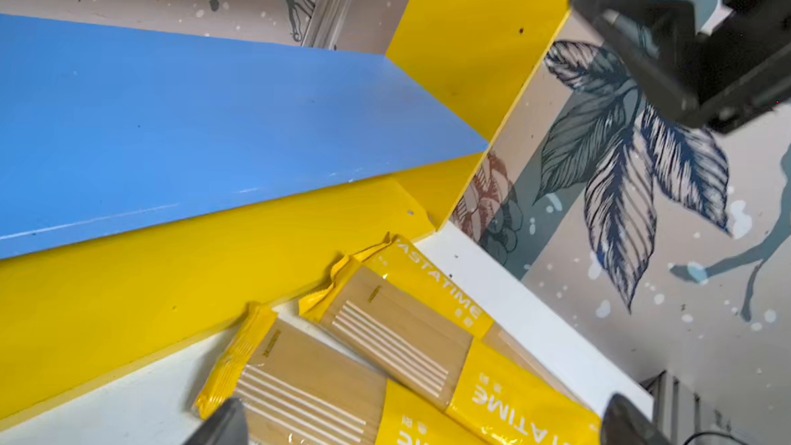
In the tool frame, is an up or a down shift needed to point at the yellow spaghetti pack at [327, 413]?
down
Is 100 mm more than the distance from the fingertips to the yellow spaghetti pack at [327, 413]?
no
